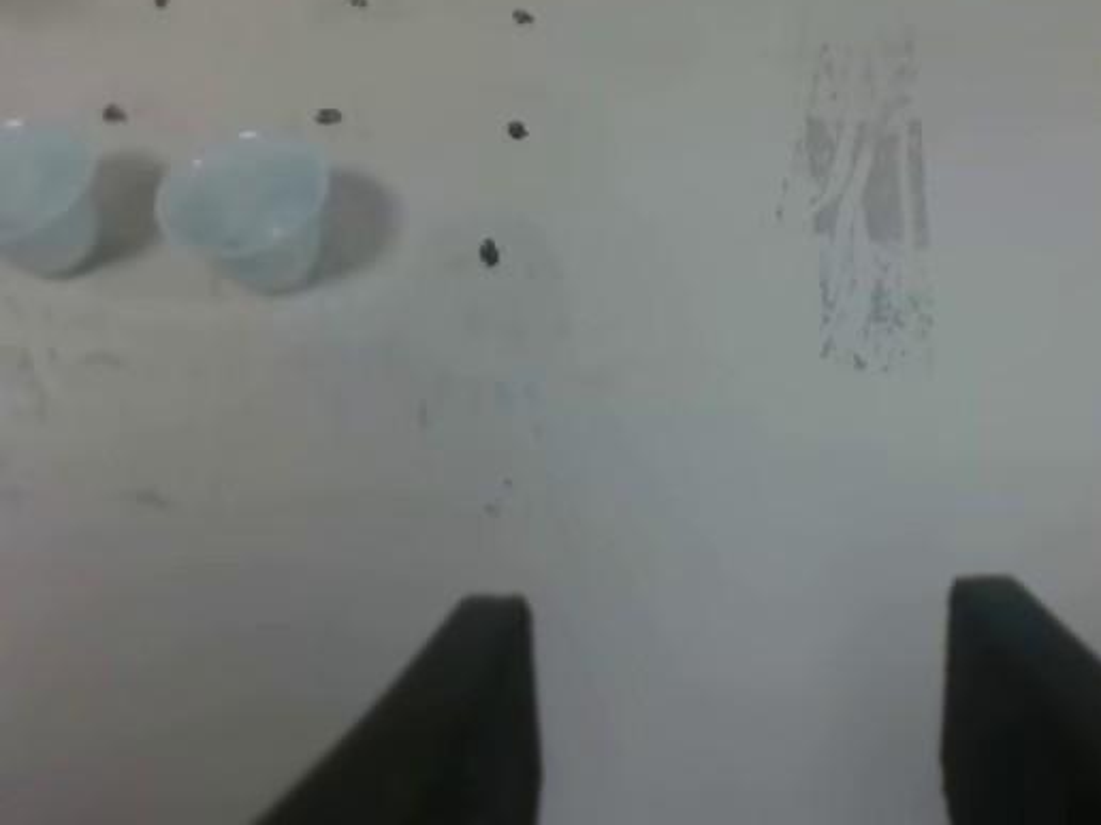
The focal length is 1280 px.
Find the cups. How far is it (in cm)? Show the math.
Location: (33, 195)
Endpoints: (50, 120), (50, 276)
Size in the image = 276 - 120 = 156 px
True size ≈ 5.7 cm
Distance = focal length * true size / size in the image = 1280 * 5.7 / 156 = 46.8 cm
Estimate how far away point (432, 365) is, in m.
0.450
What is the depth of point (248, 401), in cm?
44.4
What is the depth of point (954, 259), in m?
0.471
